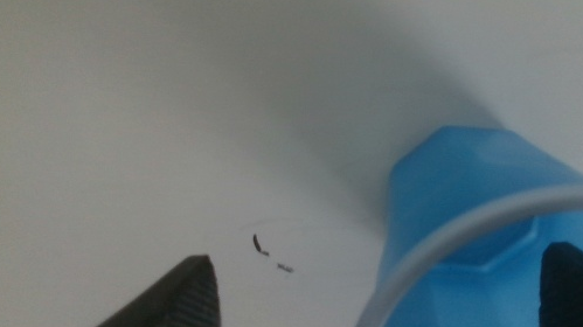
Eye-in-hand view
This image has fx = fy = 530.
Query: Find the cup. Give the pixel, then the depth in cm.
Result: <460, 199>, 16.0 cm
